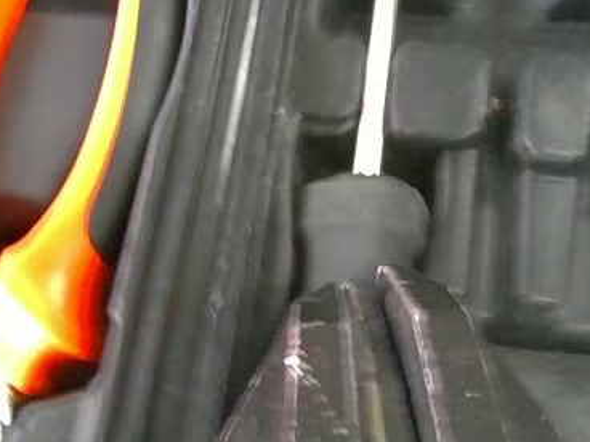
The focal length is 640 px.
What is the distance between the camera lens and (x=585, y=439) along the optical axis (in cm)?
10.6

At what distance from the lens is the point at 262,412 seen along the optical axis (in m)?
0.063

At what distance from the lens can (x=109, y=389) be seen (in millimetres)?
94

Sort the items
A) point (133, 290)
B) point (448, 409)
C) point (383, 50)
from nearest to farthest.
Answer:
1. point (448, 409)
2. point (133, 290)
3. point (383, 50)

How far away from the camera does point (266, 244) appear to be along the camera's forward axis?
0.355ft

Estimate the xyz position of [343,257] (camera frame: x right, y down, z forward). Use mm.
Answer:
(8, 6, 105)

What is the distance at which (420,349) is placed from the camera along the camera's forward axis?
2.65 inches

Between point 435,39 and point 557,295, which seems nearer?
point 557,295

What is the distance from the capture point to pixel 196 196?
0.350ft

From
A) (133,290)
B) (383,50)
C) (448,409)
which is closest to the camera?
(448,409)

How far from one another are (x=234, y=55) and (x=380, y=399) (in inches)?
2.89

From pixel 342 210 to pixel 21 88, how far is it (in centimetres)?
7.1

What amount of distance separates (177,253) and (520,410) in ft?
0.199

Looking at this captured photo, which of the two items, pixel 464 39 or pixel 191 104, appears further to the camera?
pixel 464 39

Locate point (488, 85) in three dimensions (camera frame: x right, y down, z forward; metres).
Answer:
(0.035, -0.025, 0.117)

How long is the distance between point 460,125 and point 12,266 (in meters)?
0.082

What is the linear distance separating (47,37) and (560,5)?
10.7cm

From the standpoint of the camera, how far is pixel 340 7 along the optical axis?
13.2cm

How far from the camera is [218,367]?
0.319 feet

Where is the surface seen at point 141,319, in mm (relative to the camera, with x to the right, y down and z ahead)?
(-24, 16, 99)

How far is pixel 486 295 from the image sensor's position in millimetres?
110

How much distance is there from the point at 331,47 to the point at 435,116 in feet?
0.082

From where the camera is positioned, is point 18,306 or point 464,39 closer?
point 18,306
